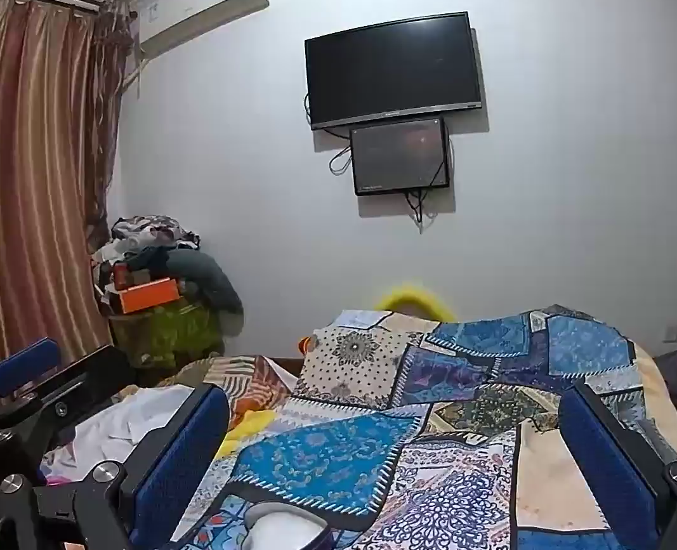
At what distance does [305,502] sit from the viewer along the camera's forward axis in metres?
0.435

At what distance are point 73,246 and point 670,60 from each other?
2997 mm

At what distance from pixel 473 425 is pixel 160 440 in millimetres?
568

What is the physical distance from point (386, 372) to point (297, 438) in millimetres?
316

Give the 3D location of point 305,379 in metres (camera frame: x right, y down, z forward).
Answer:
(-0.077, 0.234, 0.861)

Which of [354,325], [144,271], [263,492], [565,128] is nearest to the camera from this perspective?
[263,492]

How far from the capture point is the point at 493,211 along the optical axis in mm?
1507

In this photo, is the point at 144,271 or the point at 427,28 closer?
the point at 427,28

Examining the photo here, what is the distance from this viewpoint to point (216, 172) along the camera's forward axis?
1923 millimetres

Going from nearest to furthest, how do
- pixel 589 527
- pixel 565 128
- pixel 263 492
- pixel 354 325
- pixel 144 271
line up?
1. pixel 589 527
2. pixel 263 492
3. pixel 354 325
4. pixel 565 128
5. pixel 144 271

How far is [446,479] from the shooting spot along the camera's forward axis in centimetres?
38.9

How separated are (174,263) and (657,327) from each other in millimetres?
2256

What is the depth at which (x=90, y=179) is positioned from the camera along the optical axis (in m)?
1.907

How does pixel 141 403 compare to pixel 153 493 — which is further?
pixel 141 403

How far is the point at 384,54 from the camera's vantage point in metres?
1.455

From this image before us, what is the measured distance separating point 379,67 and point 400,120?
0.254 metres

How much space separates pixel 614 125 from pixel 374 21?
1.146 m

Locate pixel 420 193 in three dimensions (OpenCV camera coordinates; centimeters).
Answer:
(34.2, -34.3, 159.7)

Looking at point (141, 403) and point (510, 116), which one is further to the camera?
point (510, 116)

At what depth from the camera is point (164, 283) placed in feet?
5.411

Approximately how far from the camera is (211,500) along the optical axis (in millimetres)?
458

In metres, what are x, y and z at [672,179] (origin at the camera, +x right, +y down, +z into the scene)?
(1.403, -0.422, 1.183)

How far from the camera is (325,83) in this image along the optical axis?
156.6 centimetres
